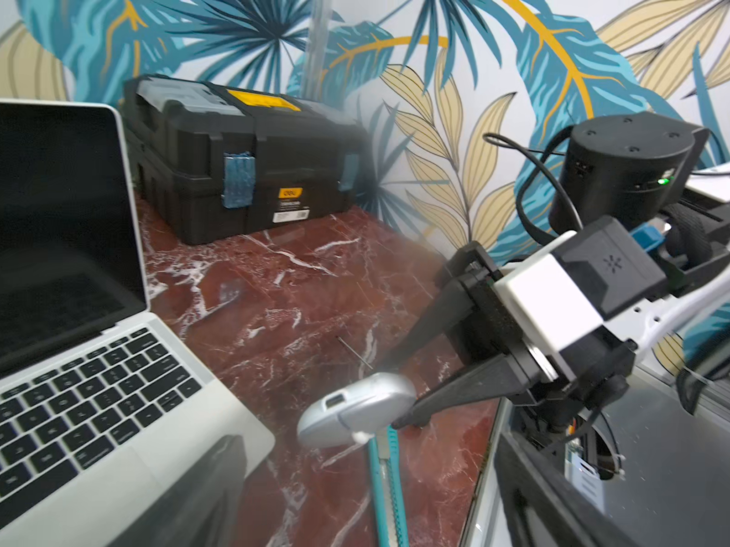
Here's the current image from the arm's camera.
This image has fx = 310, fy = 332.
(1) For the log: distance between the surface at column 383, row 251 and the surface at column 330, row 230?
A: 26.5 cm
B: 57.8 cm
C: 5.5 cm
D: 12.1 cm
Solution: D
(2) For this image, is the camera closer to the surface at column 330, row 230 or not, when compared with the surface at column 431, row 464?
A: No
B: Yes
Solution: A
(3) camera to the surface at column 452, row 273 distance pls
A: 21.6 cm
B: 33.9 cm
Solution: A
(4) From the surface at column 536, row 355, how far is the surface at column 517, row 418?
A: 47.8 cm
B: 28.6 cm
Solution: B
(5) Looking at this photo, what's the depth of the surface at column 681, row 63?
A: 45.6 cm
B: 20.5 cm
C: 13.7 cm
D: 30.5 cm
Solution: A
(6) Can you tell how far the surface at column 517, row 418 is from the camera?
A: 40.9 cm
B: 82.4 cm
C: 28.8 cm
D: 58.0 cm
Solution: A
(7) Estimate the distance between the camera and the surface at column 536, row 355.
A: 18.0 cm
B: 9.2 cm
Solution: A
